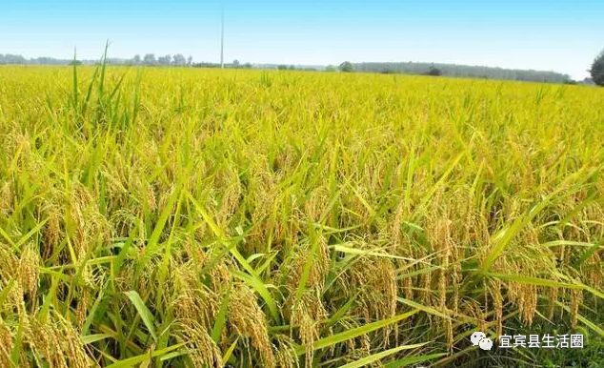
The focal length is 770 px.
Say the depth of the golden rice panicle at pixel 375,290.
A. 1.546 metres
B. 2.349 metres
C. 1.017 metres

A. 1.546 metres

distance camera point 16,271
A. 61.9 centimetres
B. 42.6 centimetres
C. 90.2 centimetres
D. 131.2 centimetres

D. 131.2 centimetres

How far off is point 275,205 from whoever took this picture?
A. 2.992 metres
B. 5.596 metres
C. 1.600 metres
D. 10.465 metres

C. 1.600 metres

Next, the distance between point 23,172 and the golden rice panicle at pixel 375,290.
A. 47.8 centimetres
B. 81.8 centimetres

B. 81.8 centimetres

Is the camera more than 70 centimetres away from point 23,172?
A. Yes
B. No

A. Yes

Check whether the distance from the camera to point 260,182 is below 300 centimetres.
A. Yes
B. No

A. Yes

